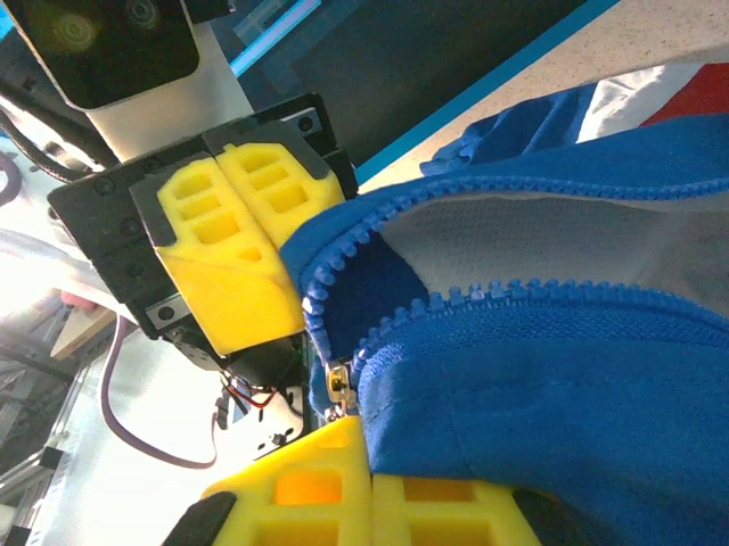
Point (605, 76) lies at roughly 45.4cm from the camera.
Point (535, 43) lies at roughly 57.5cm from the camera.
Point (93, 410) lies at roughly 72.5cm from the camera.
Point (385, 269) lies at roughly 10.2cm from the camera.
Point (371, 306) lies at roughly 10.0cm from the camera.
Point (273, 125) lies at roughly 14.5cm from the camera.
